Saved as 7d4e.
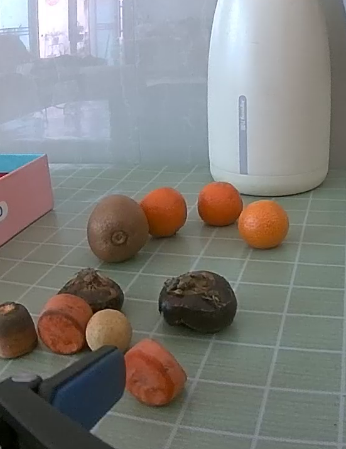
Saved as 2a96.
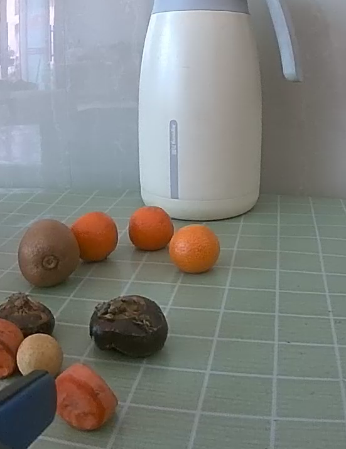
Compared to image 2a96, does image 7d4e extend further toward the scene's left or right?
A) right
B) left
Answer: B)
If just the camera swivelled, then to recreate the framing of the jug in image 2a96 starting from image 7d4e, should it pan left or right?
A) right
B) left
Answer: A)
